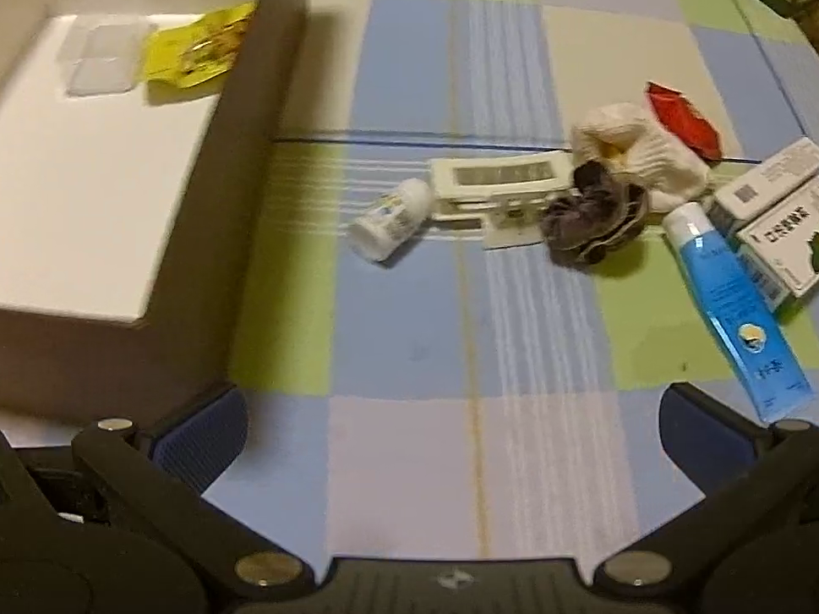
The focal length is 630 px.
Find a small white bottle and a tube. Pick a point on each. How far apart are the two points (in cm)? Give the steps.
Small white bottle: at (396, 215), depth ≈ 33.3 cm
Tube: at (725, 295), depth ≈ 33.9 cm
Offset in the image plane ≈ 19.2 cm
Depth offset = 33.9 − 33.3 = 0.6 cm
Distance = √(offset in the image plane² + depth offset²) = √(19.2² + 0.6²) = 19.2 cm
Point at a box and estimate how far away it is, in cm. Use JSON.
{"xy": [7, 242], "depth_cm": 31.0}
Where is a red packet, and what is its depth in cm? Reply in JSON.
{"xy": [669, 104], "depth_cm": 41.6}
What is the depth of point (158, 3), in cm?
43.8
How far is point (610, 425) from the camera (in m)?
0.298
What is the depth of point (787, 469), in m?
0.075
